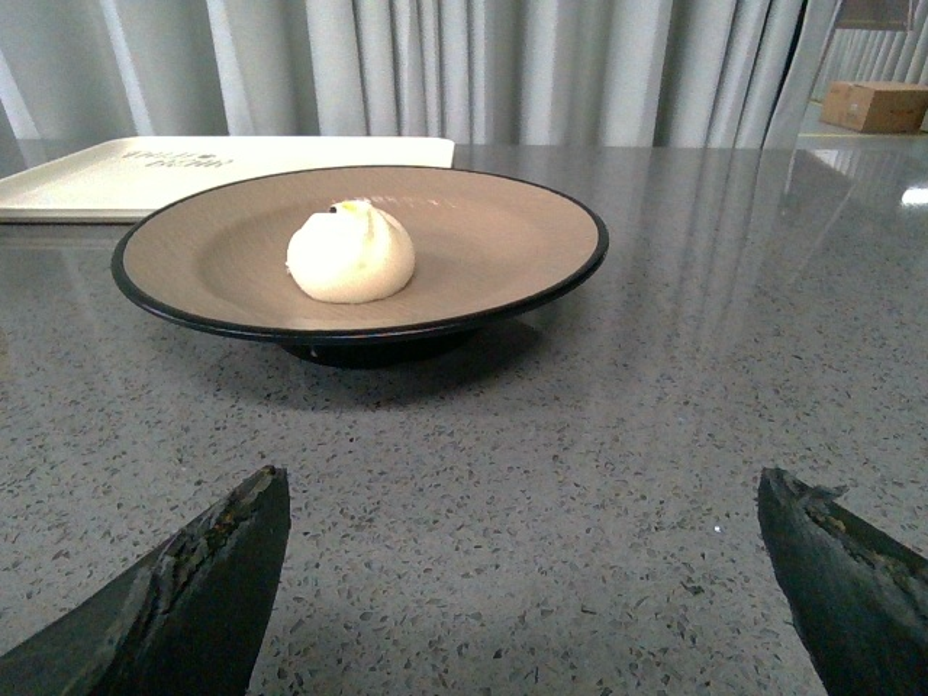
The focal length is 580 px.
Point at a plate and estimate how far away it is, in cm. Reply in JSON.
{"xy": [492, 231], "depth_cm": 32.4}
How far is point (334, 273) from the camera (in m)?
0.248
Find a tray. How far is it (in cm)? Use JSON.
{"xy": [218, 167], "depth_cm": 56.7}
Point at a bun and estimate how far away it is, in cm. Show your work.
Location: (350, 253)
Edges: (287, 252), (415, 252)
Apparent span = 415 - 287 = 128 px
True span ≈ 5.7 cm
Distance from the camera = focal length × true span / apparent span = 580 × 5.7 / 128 = 25.8 cm
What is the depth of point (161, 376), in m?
0.250
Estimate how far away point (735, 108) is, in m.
0.658
